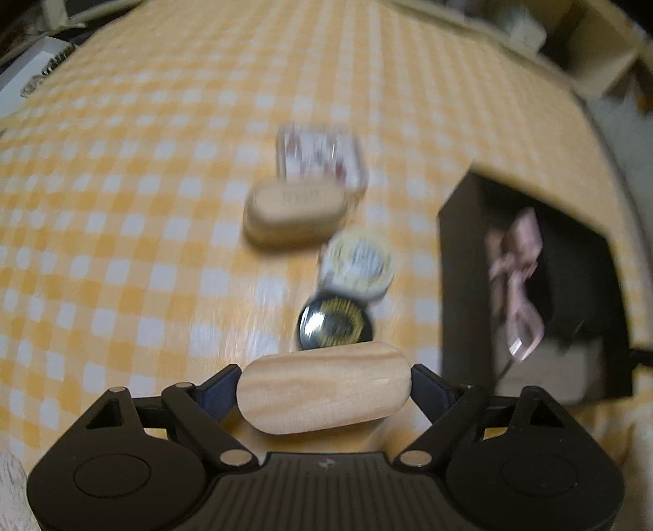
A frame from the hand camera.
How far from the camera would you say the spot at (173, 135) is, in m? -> approx. 0.220 m
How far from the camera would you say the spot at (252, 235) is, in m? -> approx. 0.198 m
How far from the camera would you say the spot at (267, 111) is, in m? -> approx. 0.245 m
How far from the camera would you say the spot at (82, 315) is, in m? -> approx. 0.166 m
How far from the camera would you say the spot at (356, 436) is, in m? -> approx. 0.181 m
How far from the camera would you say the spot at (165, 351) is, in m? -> approx. 0.173 m
